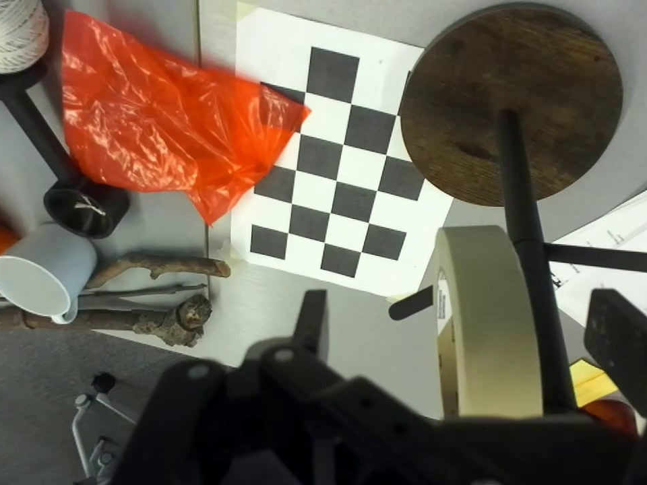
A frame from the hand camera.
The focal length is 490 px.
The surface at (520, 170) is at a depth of 0.312 metres.
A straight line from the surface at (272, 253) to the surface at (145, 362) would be 1.817 metres long.
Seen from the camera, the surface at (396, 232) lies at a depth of 0.495 metres.
